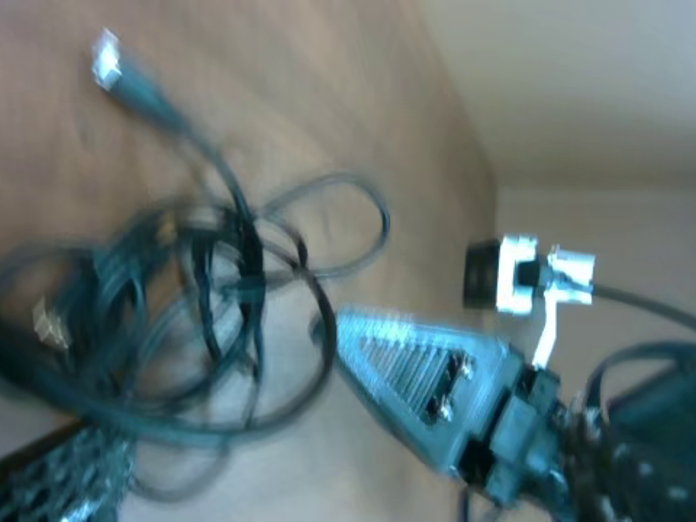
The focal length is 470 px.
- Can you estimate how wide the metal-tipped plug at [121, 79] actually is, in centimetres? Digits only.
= 1.8
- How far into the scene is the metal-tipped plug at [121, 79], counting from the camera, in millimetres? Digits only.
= 211
